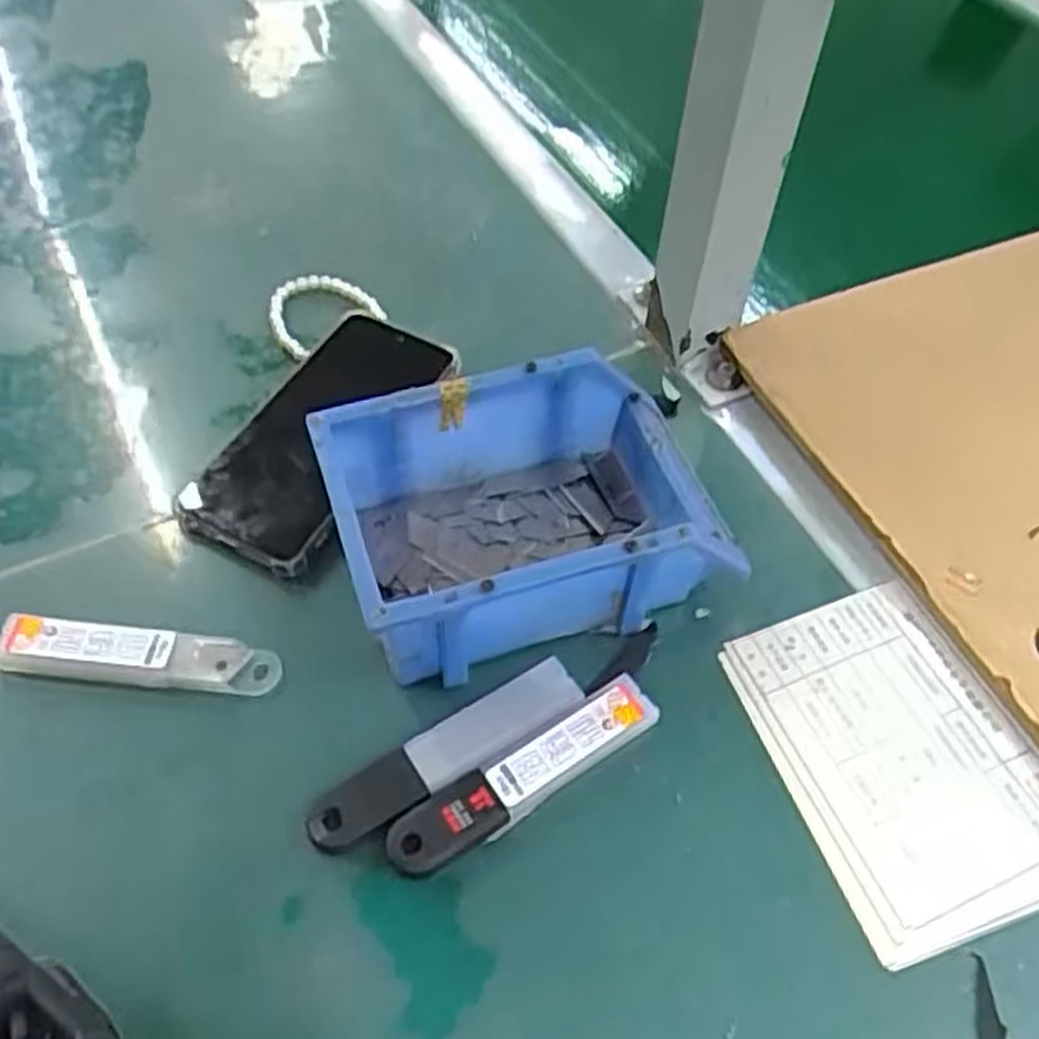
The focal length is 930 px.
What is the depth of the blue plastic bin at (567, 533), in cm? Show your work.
Opposite edges: (349, 575), (694, 471)
Physical size ≈ 16.8 cm
Size in pixels = √((694 − 349)² + (575 − 471)²) = 360 px
Distance from the camera = focal length × physical size / size in pixels = 930 × 16.8 / 360 = 43.4 cm
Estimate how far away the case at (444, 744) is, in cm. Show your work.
Opposite edges: (308, 836), (571, 677)
Physical size ≈ 13.2 cm
Size in pixels = √((571 − 308)² + (836 − 677)²) = 307 px
Distance from the camera = focal length × physical size / size in pixels = 930 × 13.2 / 307 = 40.0 cm
